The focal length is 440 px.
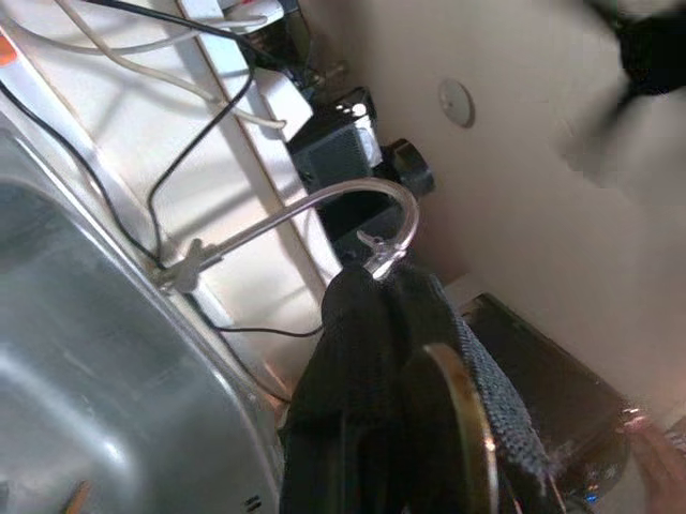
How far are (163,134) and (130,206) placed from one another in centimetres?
9.9

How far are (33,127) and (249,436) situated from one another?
1.475 ft

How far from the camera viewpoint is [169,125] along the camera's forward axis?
0.527 meters

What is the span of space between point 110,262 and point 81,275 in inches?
1.23

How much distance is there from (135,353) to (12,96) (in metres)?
0.315

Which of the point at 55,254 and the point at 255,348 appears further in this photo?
the point at 255,348

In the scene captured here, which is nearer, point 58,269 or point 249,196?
point 58,269

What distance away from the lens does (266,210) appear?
2.104ft

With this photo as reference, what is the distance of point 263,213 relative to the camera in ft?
2.115

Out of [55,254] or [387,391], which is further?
[55,254]

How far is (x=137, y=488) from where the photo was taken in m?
0.561

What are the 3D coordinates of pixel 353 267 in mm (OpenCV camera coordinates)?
(2, 2, 98)

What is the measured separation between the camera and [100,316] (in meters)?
0.505

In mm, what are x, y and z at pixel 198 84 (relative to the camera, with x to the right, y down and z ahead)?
(-174, -209, 512)

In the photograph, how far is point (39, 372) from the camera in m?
0.497

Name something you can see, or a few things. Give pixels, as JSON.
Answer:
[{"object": "spoon", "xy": [471, 428]}]

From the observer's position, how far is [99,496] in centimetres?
52.9

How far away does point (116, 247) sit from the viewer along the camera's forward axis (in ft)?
1.560
